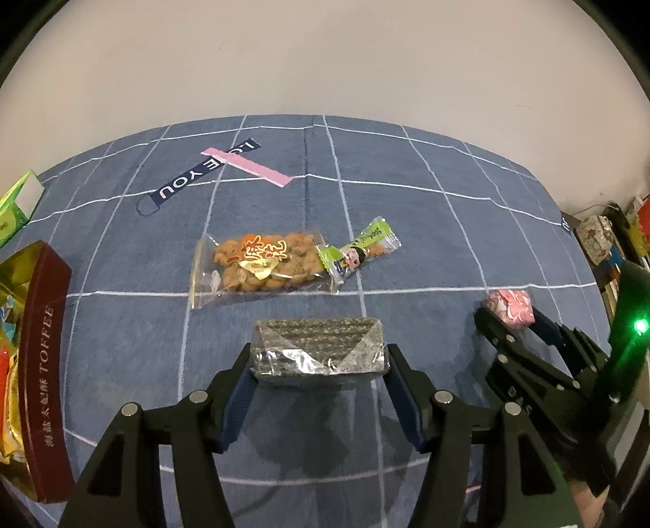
Where along the depth axis is the point at (496, 328), counting from the camera?

14.7 centimeters

Say which is nearer to the lens: the point at (235, 115) or the point at (422, 342).

the point at (422, 342)

What is the distance between the camera and the point at (120, 375)?

12.6 centimeters

Depth reading at the point at (319, 360)?

9.8 centimeters

Need depth of the point at (274, 75) from the camera.

26.2 centimeters

